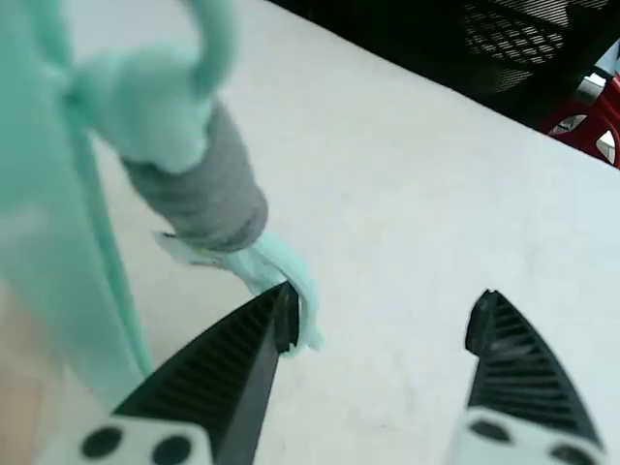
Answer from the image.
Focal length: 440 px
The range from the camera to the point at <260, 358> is 104 millimetres.
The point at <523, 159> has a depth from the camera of 363 millimetres.
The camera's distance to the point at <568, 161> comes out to 375 millimetres.
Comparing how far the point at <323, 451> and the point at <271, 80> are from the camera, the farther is the point at <271, 80>.
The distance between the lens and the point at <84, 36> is 325 millimetres.
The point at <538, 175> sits 356 millimetres from the camera.
